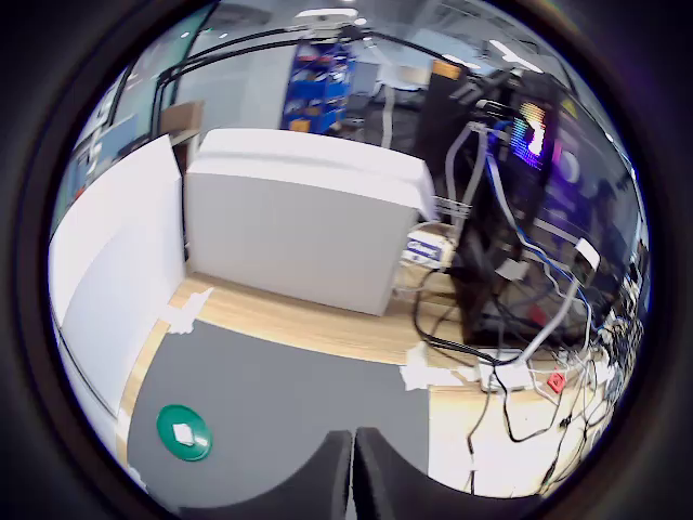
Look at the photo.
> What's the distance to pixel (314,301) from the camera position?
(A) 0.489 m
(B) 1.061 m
A
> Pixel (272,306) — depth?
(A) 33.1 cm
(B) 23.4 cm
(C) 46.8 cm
C
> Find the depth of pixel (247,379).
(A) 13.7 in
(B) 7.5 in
A
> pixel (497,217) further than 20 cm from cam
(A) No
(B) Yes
B
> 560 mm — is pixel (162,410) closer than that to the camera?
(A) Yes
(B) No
A
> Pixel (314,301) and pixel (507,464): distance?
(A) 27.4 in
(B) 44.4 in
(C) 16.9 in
C
